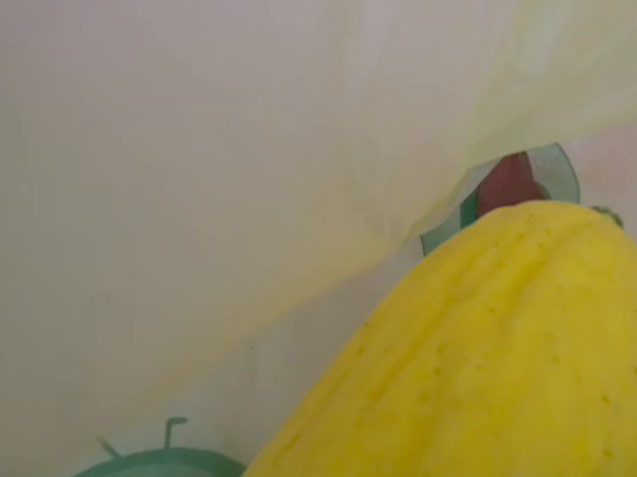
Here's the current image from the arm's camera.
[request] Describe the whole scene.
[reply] A large yellow fruit with faint ridges and small specks lies at the lower right. A pale, see-through sheet covers much of the upper left, and parts of green and dark red printed designs show on the light surface behind.
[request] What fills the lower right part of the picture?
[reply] A yellow melon-like fruit
[request] At what distance from the camera does the surface at (483, 452) appear? I need it in centimetres. Round it.
[reply] ~7 centimeters
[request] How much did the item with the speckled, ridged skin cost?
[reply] I can't tell its price from the photo.
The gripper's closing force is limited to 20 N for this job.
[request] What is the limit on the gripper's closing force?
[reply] The closing force is limited to 20 N.
